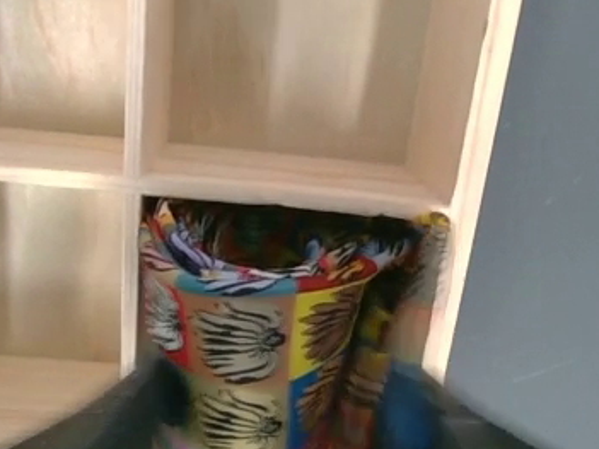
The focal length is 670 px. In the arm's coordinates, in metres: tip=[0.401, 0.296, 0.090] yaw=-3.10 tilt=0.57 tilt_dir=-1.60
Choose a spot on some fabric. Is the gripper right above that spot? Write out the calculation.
Fabric: pixel (285, 311)
Going straight down, the gripper lands at: (278, 369)
Gap right in the picture: about 0.000 m
Gap up in the picture: about 0.020 m
Picture right, in the arm's axes = (cos(yaw), sin(yaw)) = (cos(-3.10), sin(-3.10)) = (-0.999, -0.042)
Picture up, in the arm's axes = (-sin(yaw), cos(yaw)) = (0.042, -0.999)
Move = gap right * picture right + gap up * picture up = 0.000 * (-0.999, -0.042) + 0.020 * (0.042, -0.999) = (0.001, -0.020) m
New position = tip + move = (0.401, 0.296) + (0.001, -0.020) = (0.402, 0.276) m
Length of the move = sqrt(0.001^2 + (-0.020)^2) = 0.02002 m
Lined up (within 0.02 m)? 0.02002 >= 0.02, so no
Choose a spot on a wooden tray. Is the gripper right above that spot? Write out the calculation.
Wooden tray: pixel (5, 52)
Going straight down, the gripper lands at: (278, 369)
Gap right in the picture: about -0.074 m
Gap up in the picture: about 0.067 m
Picture right, in the arm's axes = (cos(yaw), sin(yaw)) = (cos(-3.10), sin(-3.10)) = (-0.999, -0.042)
Picture up, in the arm's axes = (-sin(yaw), cos(yaw)) = (0.042, -0.999)
Move = gap right * picture right + gap up * picture up = -0.074 * (-0.999, -0.042) + 0.067 * (0.042, -0.999) = (0.077, -0.064) m
New position = tip + move = (0.401, 0.296) + (0.077, -0.064) = (0.478, 0.232) m
Length of the move = sqrt(0.077^2 + (-0.064)^2) = 0.100 m
Lined up (within 0.02 m)? 0.100 >= 0.02, so no
